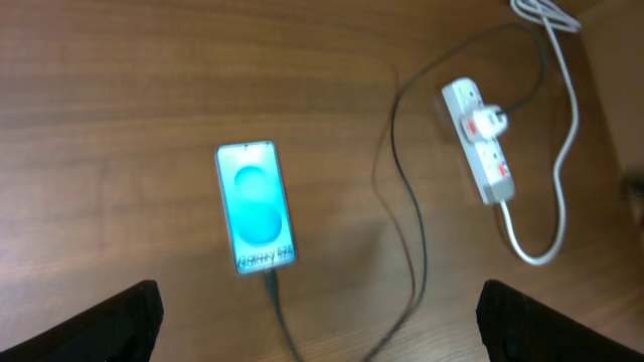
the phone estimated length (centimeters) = 14.6
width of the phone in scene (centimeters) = 7.1
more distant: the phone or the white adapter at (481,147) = white adapter
